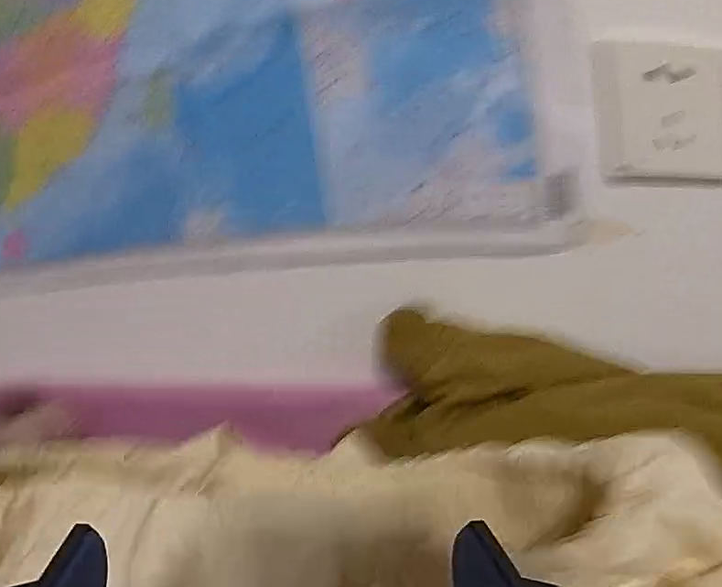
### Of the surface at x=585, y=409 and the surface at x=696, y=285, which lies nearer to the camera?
the surface at x=585, y=409

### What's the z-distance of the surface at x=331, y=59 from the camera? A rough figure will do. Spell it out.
three hundred forty-two millimetres

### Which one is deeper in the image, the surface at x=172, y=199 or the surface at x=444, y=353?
the surface at x=172, y=199

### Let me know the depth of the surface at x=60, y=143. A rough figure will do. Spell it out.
three hundred eighty-five millimetres

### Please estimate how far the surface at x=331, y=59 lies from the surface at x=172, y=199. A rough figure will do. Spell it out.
one hundred fifty-two millimetres

